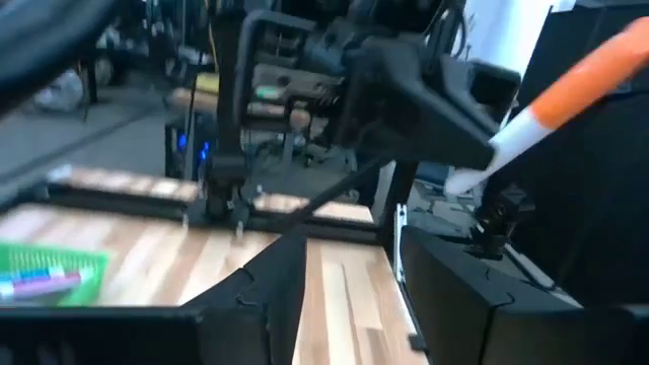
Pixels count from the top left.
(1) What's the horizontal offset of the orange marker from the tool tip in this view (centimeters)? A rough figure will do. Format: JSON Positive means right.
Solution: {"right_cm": 7}
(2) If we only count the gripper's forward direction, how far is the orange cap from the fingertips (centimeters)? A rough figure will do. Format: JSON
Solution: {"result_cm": 2}
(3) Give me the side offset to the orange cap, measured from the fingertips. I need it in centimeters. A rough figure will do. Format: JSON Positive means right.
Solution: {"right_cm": 7}
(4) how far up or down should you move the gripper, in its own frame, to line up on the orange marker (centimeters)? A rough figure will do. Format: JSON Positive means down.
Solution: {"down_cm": -5}
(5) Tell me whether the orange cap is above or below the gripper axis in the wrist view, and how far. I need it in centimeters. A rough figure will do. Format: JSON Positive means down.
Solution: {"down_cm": -4}
